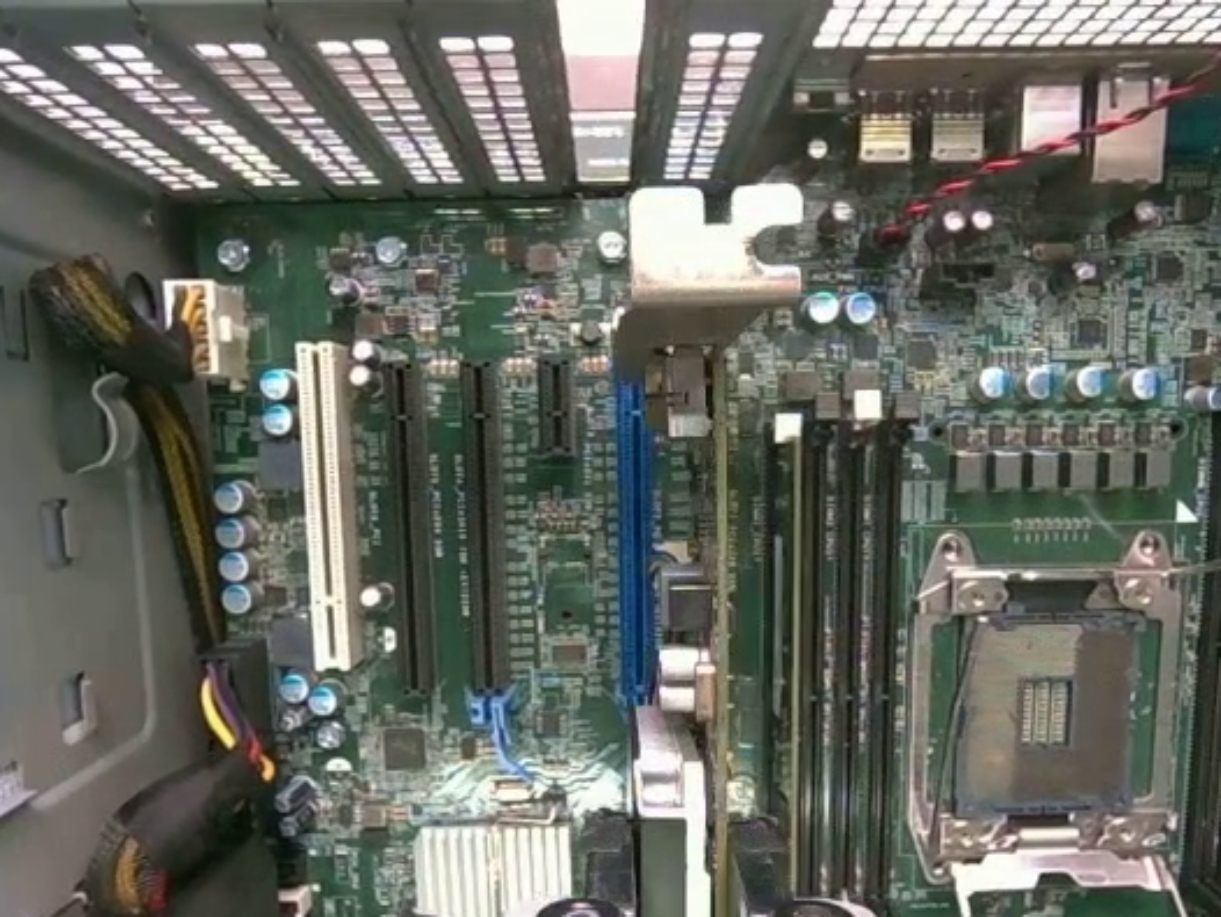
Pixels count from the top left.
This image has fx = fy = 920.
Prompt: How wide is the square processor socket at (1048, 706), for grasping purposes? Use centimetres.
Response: It measures about 5.0 cm.

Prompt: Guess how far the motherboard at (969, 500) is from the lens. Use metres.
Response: 0.253 m, roughly.

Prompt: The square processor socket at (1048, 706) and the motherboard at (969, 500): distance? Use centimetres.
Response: They're about 6.5 cm apart.

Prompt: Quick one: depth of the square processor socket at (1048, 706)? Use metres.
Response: Maybe 0.261 m.

